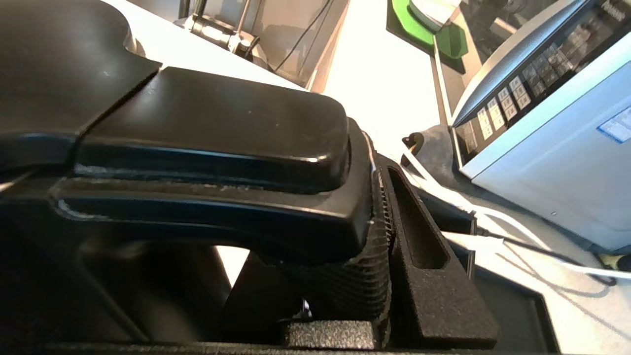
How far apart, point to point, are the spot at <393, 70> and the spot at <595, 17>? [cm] 34.6
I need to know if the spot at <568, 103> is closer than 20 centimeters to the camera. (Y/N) N
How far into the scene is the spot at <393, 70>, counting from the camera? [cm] 66.3
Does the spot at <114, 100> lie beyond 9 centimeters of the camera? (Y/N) N
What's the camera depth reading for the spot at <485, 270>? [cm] 40.4
